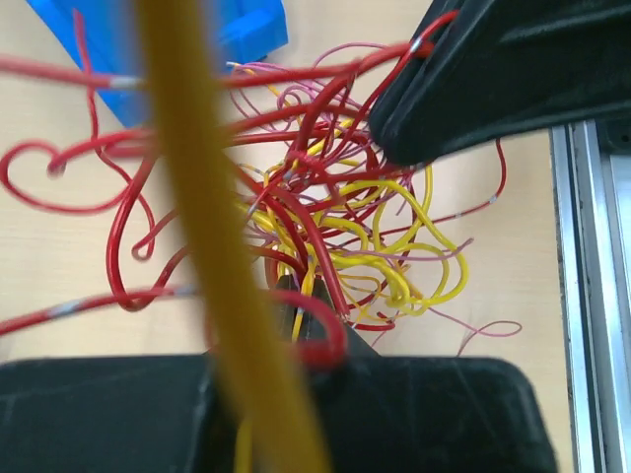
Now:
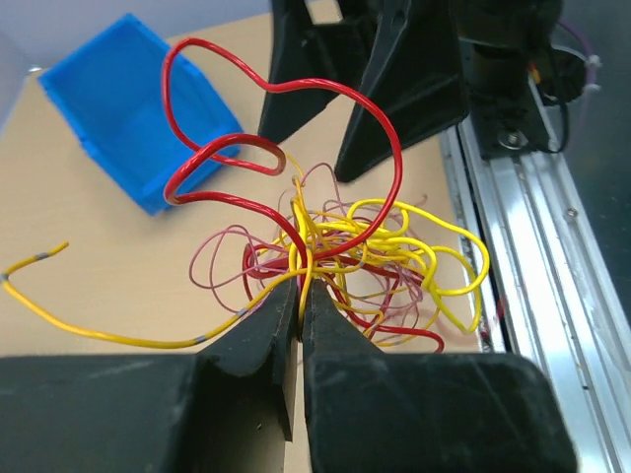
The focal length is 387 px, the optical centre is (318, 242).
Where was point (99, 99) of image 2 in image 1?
out of view
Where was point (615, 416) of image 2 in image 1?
out of view
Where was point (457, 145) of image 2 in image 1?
[571, 123]
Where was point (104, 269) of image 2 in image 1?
[42, 192]
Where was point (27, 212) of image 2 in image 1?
out of view
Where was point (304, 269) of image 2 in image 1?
moved
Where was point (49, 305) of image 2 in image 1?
out of view
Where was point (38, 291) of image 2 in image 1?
out of view
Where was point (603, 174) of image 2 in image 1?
out of view
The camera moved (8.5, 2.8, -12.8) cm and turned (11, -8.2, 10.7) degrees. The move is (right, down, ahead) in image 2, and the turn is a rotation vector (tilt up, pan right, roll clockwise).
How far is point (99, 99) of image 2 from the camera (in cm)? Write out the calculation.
In image 1: out of view, so can't triangulate
Depth by eye ~ 54.9 cm
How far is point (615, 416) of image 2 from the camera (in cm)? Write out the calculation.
In image 1: out of view, so can't triangulate
Depth by eye ~ 28.9 cm
